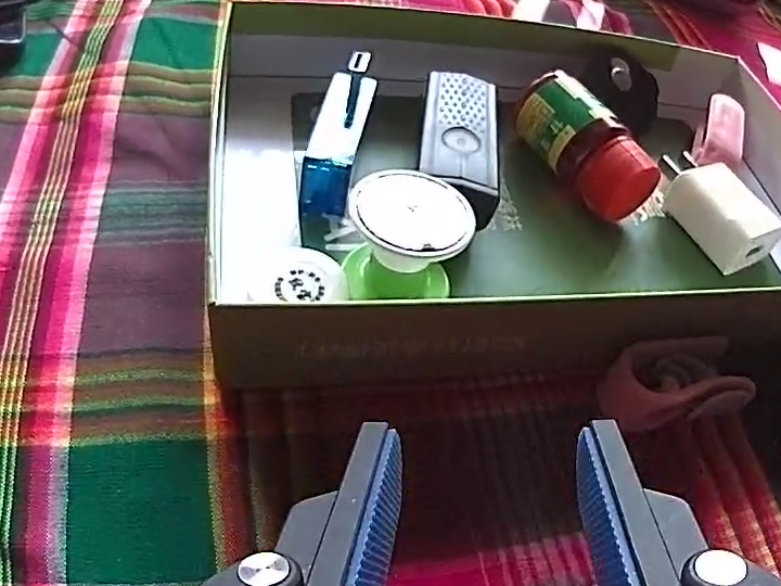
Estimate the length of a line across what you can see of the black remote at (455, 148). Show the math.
Physical size ~ 2.7 cm
Edge pixels: (419, 148), (497, 148)
Apparent size = 497 - 419 = 78 px
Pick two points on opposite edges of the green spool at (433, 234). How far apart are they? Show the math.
Physical size ~ 2.9 cm
Edge pixels: (362, 234), (473, 234)
Apparent size = 473 - 362 = 111 px
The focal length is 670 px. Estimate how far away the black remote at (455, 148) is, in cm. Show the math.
Distance = focal length * physical size / apparent size = 670 * 2.7 / 78 = 23.2 cm
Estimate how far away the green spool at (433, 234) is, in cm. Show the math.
Distance = focal length * physical size / apparent size = 670 * 2.9 / 111 = 17.5 cm
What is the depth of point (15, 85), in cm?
21.6
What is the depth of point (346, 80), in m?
0.225
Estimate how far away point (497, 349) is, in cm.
17.7
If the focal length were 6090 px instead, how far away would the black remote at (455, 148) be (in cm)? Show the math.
Distance = focal length * physical size / apparent size = 6090 * 2.7 / 78 = 210.8 cm
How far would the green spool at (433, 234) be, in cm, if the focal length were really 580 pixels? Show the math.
Distance = focal length * physical size / apparent size = 580 * 2.9 / 111 = 15.2 cm
